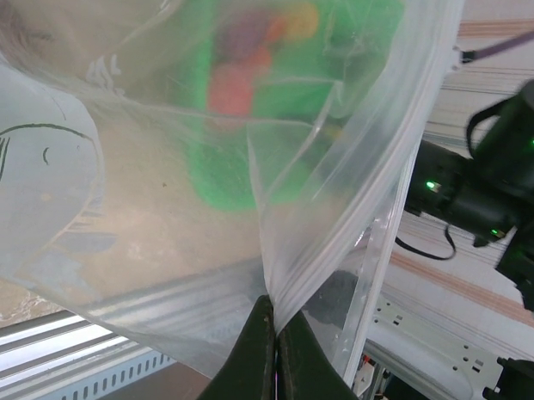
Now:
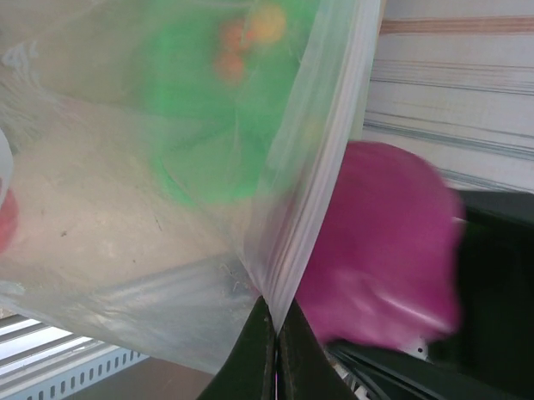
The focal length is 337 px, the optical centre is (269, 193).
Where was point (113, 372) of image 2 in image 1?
[135, 379]
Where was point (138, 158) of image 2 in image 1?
[173, 159]
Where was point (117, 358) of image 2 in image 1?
[140, 364]
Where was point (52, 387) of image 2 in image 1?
[75, 392]
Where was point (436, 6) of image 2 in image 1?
[472, 10]
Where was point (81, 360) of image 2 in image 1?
[105, 365]
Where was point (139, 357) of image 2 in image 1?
[162, 364]
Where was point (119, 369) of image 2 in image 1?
[142, 376]
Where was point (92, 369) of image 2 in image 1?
[115, 375]
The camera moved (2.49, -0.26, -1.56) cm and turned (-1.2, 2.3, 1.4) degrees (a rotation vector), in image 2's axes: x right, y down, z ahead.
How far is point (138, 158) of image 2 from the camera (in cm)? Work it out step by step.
Same point in image 1: (173, 159)
Lens distortion: small
Without the rotation = (173, 159) rotated by (1.2, -2.3, -1.4) degrees = (157, 154)
Parallax in x = 157 − 138 = 19 px
Pixels from centre = 157 − 269 = -112 px
Depth = (focal length × move right − pixels from centre × move ahead) ÷ parallax = (337 × 2.49 − (-112) × (-1.56)) ÷ 19 = (839.13 − 174.72) ÷ 19 = 664.41 ÷ 19 = 35.0 cm
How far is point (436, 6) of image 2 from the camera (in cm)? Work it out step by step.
Same point in image 1: (472, 10)
Lens distortion: small
Without the rotation = (472, 10) rotated by (1.2, -2.3, -1.4) degrees = (452, 0)
Parallax in x = 452 − 436 = 16 px
Pixels from centre = 452 − 269 = 183 px
Depth = (focal length × move right − pixels from centre × move ahead) ÷ parallax = (337 × 2.49 − 183 × (-1.56)) ÷ 16 = (839.13 − (-285.48)) ÷ 16 = 1124.61 ÷ 16 = 70.3 cm
